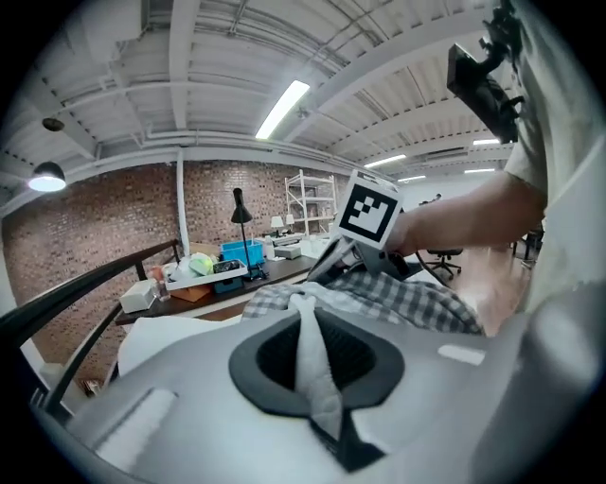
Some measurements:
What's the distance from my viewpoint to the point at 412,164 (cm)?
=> 401.1 cm.
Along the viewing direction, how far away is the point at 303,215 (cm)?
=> 343.7 cm.
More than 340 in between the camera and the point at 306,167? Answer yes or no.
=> No.
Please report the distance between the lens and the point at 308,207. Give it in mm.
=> 3612 mm.
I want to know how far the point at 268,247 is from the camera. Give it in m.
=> 1.136 m.
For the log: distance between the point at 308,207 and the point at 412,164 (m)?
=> 4.085 m.
